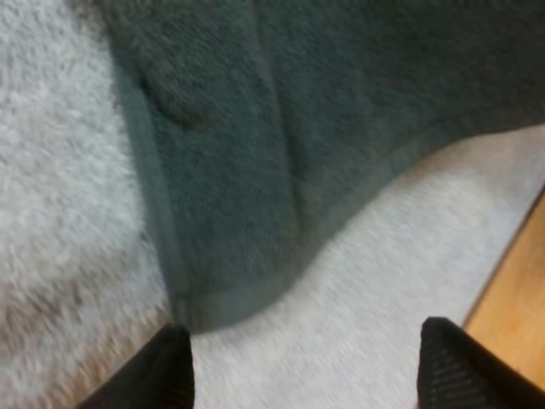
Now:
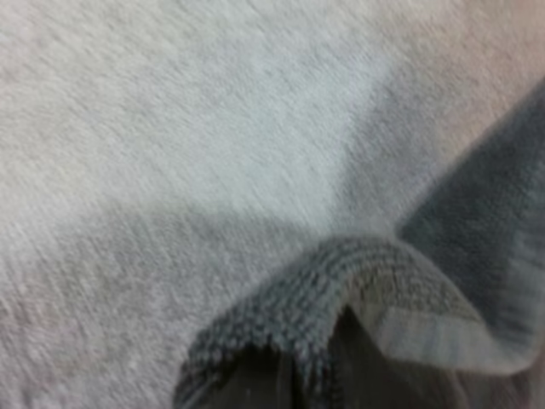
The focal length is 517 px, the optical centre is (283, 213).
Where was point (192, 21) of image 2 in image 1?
out of view
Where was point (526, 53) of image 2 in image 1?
out of view
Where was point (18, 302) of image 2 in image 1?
out of view
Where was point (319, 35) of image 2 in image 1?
out of view
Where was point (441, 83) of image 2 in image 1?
out of view
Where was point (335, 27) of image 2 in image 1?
out of view
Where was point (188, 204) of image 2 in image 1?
out of view
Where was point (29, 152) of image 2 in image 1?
out of view
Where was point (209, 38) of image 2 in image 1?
out of view
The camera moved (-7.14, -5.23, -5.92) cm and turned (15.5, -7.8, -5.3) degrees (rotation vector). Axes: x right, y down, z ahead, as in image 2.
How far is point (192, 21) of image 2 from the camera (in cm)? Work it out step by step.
Same point in image 1: out of view, so can't triangulate
Depth by eye ≈ 20.1 cm
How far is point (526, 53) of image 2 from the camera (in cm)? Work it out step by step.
Same point in image 1: out of view, so can't triangulate
Depth by eye ≈ 34.0 cm
